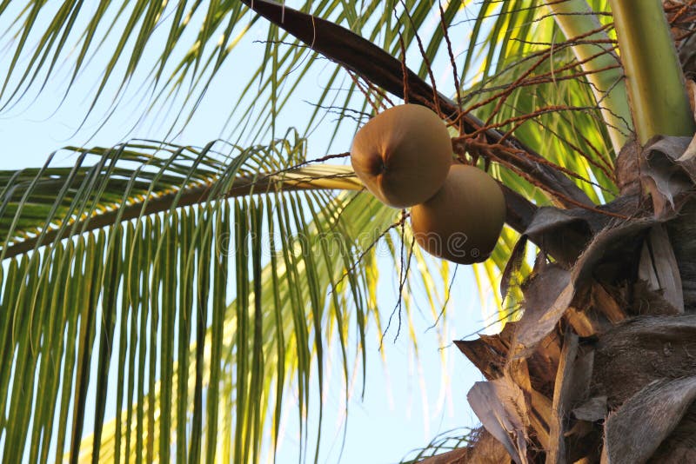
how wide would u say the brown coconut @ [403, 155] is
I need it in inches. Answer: 7.5 inches.
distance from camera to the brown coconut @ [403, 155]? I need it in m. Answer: 2.446 metres.
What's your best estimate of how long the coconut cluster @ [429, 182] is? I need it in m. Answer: 0.355 metres.
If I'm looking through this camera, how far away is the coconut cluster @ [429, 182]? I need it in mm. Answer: 2482 millimetres.
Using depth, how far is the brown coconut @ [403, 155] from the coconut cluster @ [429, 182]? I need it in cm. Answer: 8.2 centimetres.
